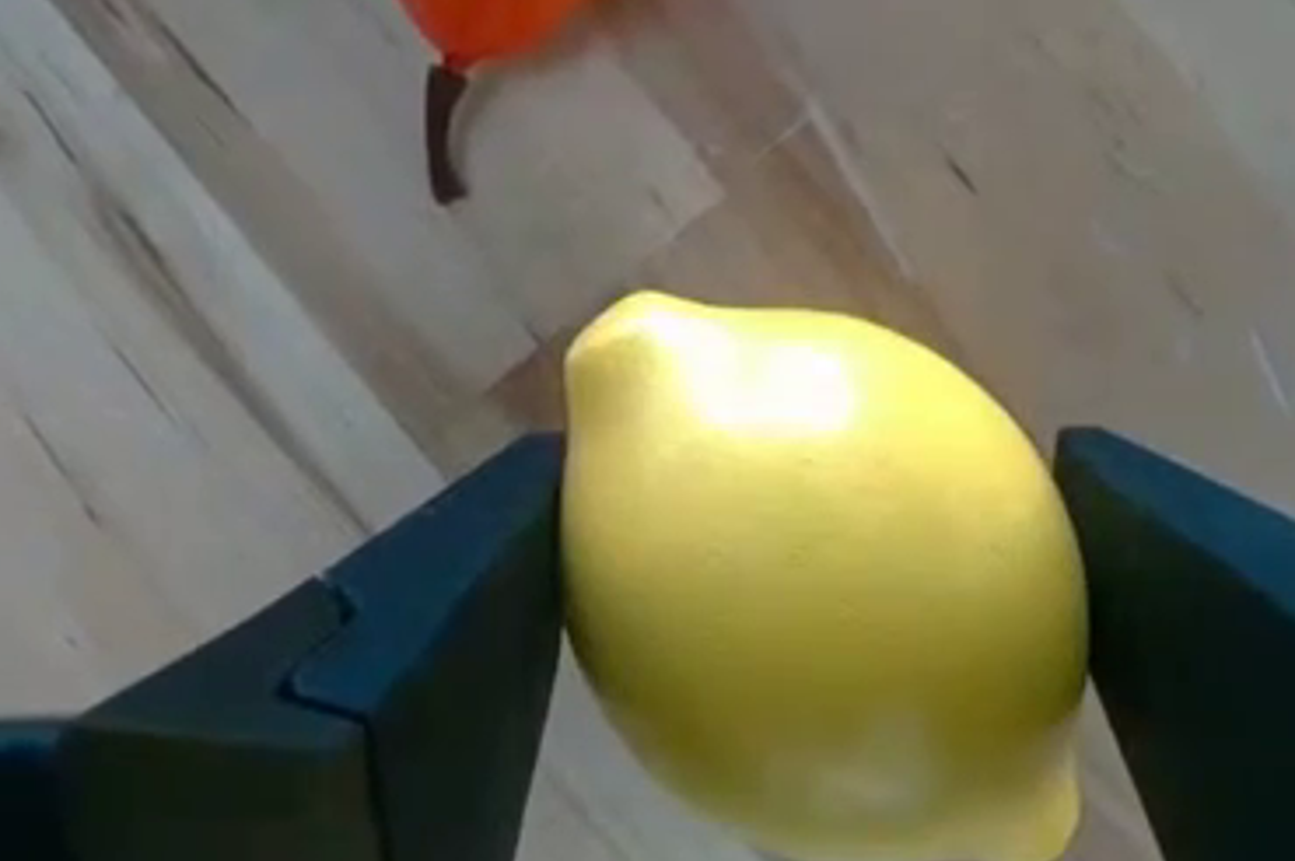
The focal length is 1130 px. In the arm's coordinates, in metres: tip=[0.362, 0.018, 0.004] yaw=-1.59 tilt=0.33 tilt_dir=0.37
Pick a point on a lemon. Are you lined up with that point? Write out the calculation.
Lemon: pixel (827, 610)
Going straight down, the gripper lands at: (833, 470)
Offset right in the image ≈ 0.000 m
Offset up in the image ≈ -0.006 m
Image right, in the arm's axes = (cos(yaw), sin(yaw)) = (cos(-1.59), sin(-1.59)) = (-0.019, -1.000)
Image up, in the arm's axes = (-sin(yaw), cos(yaw)) = (1.000, -0.019)
Move = offset right * image right + offset up * image up = 0.000 * (-0.019, -1.000) + (-0.006) * (1.000, -0.019) = (-0.006, 0.000) m
Goal = tip + move = (0.362, 0.018) + (-0.006, 0.000) = (0.356, 0.018) m
Distance to move = sqrt((-0.006)^2 + 0.000^2) = 0.006 m
Lined up (within 0.02 m)? 0.006 < 0.02, so yes
